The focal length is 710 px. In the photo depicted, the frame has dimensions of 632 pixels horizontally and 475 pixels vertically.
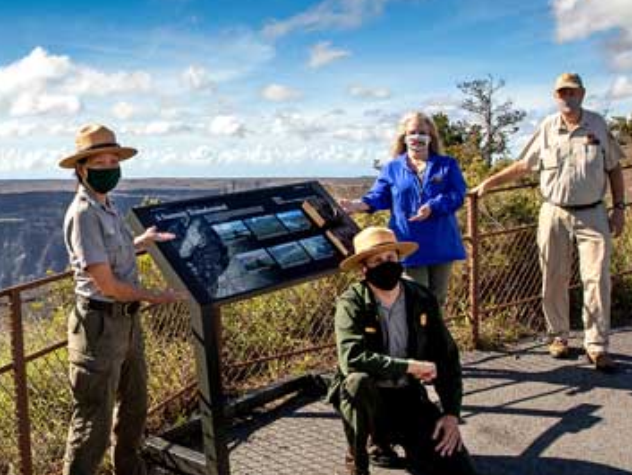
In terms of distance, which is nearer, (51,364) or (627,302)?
(51,364)

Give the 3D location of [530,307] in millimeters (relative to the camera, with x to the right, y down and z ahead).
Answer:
(2128, 729, 7944)

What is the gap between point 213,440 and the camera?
3.75 meters

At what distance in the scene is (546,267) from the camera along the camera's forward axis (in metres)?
5.98

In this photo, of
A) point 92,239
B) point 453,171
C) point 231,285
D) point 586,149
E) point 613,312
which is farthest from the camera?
point 613,312

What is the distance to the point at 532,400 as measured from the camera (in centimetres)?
535

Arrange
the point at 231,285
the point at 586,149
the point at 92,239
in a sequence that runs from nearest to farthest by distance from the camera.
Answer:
the point at 92,239 < the point at 231,285 < the point at 586,149

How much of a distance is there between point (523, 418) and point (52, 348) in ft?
10.3

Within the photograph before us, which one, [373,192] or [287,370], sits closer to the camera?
[373,192]

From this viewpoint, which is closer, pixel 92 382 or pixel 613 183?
pixel 92 382

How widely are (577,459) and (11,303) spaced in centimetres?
326

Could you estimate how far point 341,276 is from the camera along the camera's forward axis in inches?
308

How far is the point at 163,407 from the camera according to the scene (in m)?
4.84

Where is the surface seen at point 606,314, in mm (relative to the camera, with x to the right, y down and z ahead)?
(2093, 585, 5887)

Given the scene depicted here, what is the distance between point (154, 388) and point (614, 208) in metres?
3.68

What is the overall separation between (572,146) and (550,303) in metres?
1.25

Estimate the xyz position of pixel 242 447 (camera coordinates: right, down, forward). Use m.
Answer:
(-0.47, 1.33, 4.47)

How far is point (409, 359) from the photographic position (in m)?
3.64

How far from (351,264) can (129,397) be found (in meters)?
1.30

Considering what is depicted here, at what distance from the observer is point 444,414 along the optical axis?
3.64m

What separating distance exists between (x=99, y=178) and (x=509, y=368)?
4125 millimetres

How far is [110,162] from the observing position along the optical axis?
3.12 m

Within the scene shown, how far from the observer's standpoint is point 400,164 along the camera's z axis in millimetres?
4910
